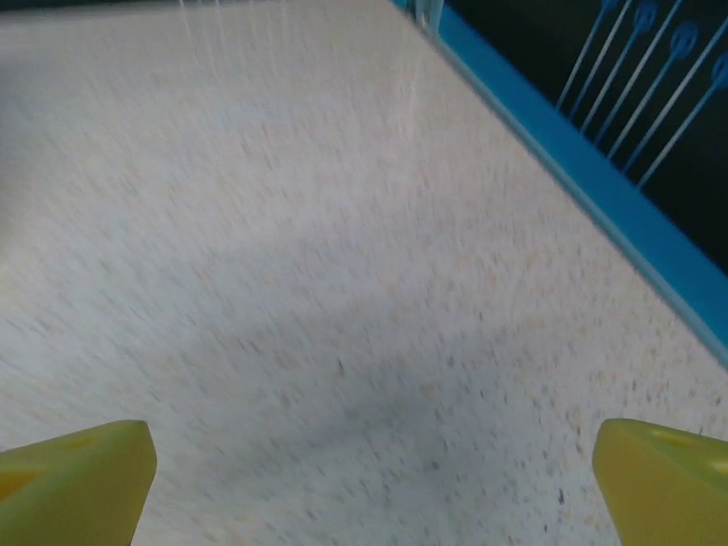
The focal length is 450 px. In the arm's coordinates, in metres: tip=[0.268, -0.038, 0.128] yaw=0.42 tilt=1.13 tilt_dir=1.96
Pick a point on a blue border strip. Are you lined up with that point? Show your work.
Blue border strip: at (592, 158)
Where the gripper would land, going straight down: (353, 534)
Gap right in the picture ≈ 0.192 m
Gap up in the picture ≈ 0.271 m
Picture right, in the arm's axes = (cos(yaw), sin(yaw)) = (cos(0.42), sin(0.42)) = (0.913, 0.408)
Picture up, in the arm's axes = (-sin(yaw), cos(yaw)) = (-0.408, 0.913)
Move = gap right * picture right + gap up * picture up = 0.192 * (0.913, 0.408) + 0.271 * (-0.408, 0.913) = (0.065, 0.326) m
Goal = tip + move = (0.268, -0.038) + (0.065, 0.326) = (0.333, 0.288) m
Distance to move = sqrt(0.065^2 + 0.326^2) = 0.332 m
Lined up (within 0.02 m)? 0.332 >= 0.02, so no
